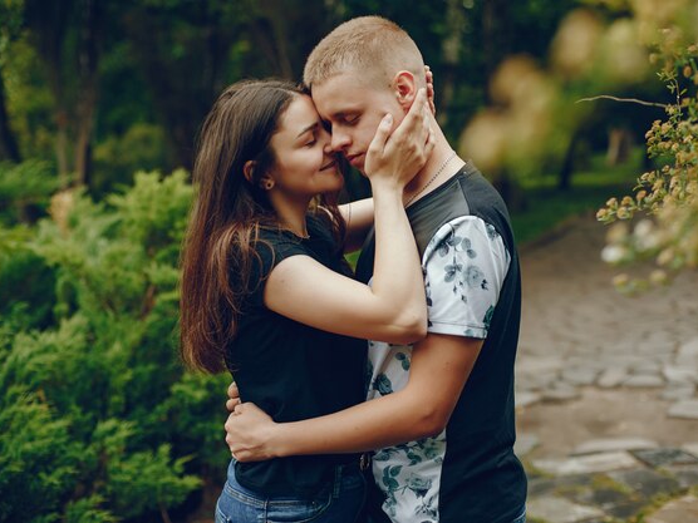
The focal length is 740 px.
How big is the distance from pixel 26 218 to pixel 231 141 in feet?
22.1

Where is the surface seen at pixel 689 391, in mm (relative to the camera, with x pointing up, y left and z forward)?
(-1104, -2882, 6173)

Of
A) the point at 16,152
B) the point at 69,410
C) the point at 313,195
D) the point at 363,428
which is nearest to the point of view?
the point at 363,428

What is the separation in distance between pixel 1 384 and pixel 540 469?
342cm

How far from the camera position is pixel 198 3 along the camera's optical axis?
13473mm

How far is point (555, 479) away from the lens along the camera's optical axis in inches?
190

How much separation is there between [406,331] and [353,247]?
1.03 meters

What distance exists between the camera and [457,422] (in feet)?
6.54

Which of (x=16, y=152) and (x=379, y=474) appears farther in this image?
(x=16, y=152)

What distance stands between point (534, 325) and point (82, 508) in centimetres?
638

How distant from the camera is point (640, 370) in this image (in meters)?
6.85

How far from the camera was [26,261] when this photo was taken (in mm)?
5026

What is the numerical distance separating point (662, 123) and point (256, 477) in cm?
150

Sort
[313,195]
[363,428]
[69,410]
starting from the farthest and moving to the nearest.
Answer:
[69,410]
[313,195]
[363,428]

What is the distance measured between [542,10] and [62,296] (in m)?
13.6

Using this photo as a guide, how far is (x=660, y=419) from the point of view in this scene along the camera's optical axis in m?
5.73

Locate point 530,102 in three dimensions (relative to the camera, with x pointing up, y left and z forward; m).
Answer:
(0.26, -0.29, 1.17)

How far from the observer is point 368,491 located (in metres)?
2.23

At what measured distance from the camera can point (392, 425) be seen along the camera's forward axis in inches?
74.1

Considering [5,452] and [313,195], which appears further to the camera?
[5,452]

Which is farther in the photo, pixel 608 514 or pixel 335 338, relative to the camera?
pixel 608 514

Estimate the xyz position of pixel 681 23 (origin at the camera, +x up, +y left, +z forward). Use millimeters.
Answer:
(400, -556, 1223)

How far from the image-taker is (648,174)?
6.23 feet
